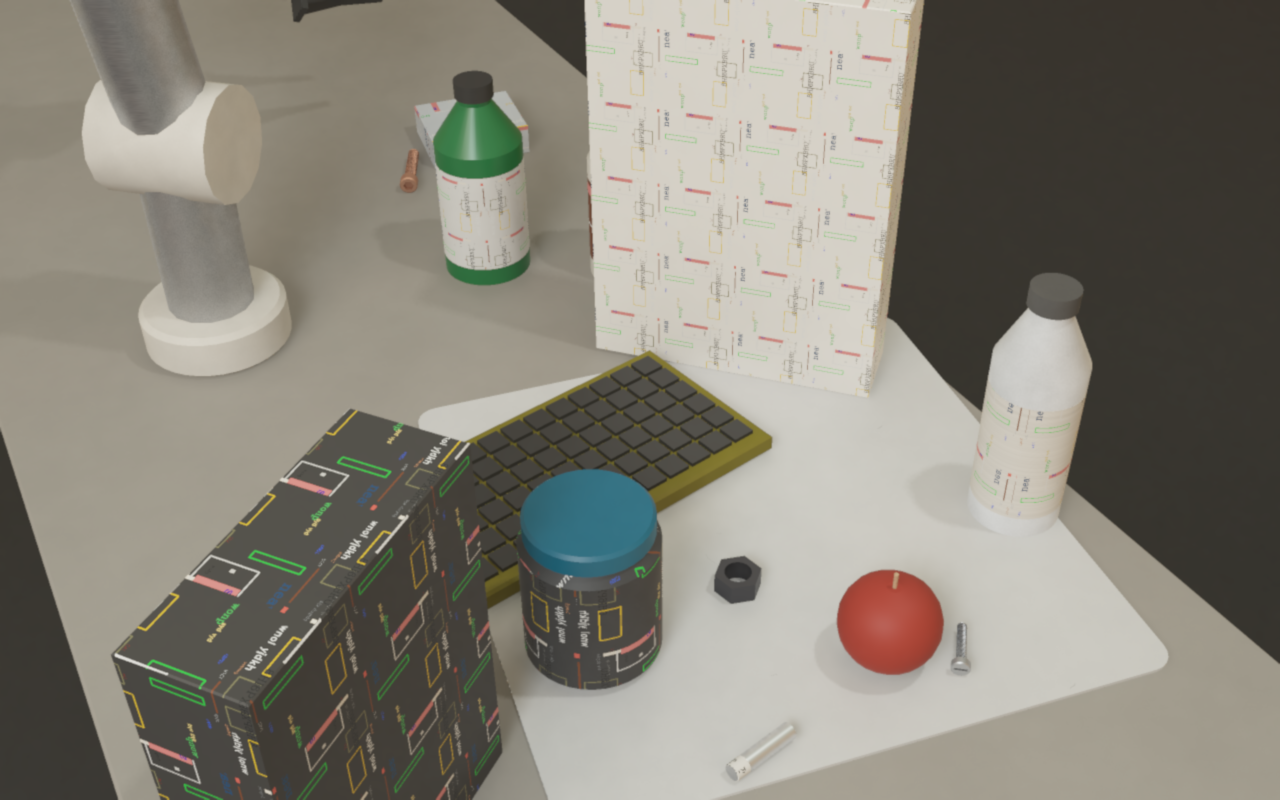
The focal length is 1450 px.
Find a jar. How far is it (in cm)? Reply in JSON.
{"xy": [591, 579], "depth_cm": 77.0}
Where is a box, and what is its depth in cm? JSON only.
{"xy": [329, 636], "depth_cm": 58.2}
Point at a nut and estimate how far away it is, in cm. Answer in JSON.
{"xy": [737, 571], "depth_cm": 89.1}
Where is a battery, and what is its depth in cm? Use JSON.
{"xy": [760, 751], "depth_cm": 77.8}
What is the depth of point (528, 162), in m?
1.31
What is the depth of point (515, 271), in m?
1.16
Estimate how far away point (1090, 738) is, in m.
0.80
